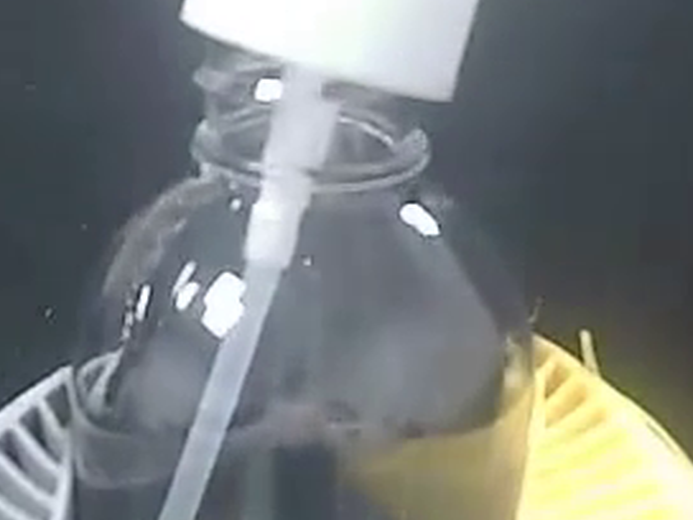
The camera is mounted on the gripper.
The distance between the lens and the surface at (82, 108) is 29.7 centimeters.
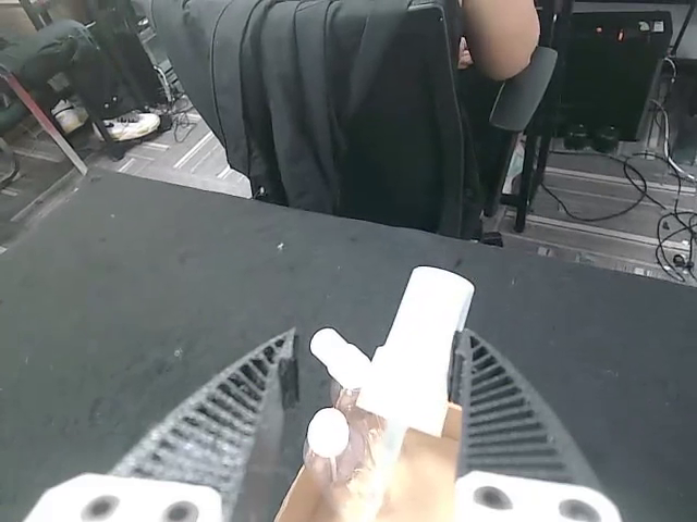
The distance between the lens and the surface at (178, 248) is 53.9 centimeters.
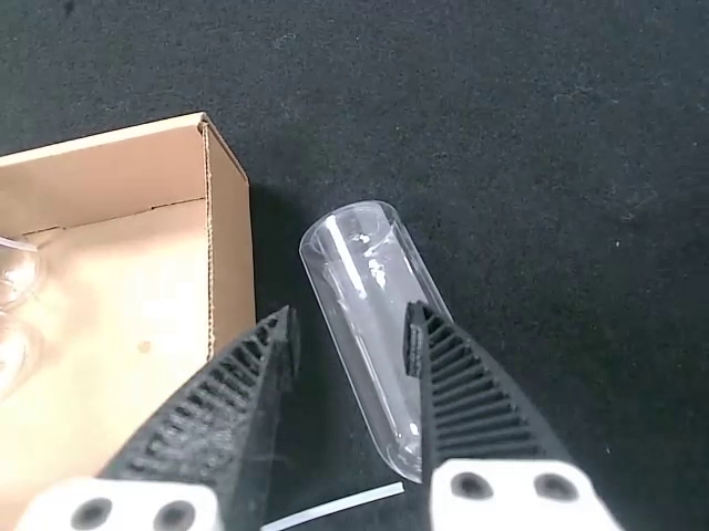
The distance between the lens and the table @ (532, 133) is 22.4 centimeters.
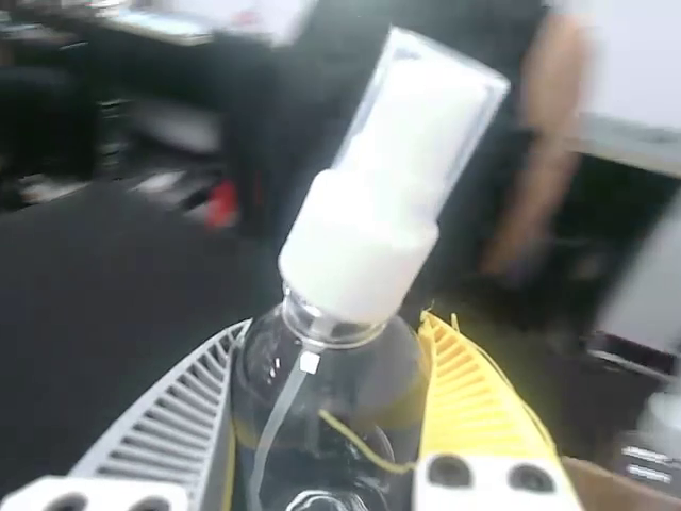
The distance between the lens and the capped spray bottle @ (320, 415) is 9.9 centimeters.
